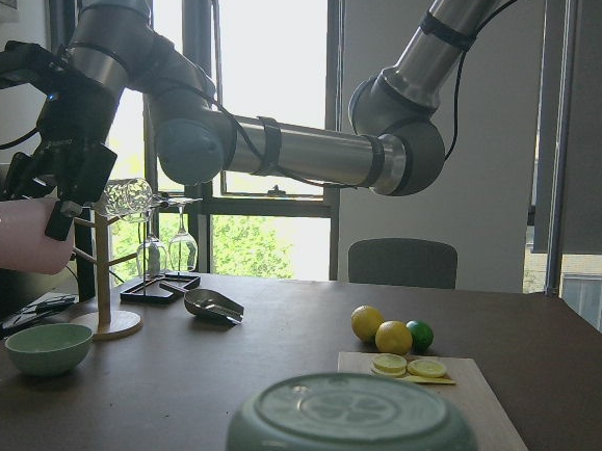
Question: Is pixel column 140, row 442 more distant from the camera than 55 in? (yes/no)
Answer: No

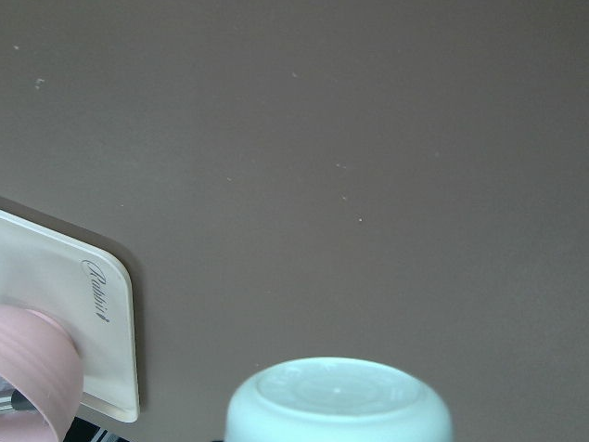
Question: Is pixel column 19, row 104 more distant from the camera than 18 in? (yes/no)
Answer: No

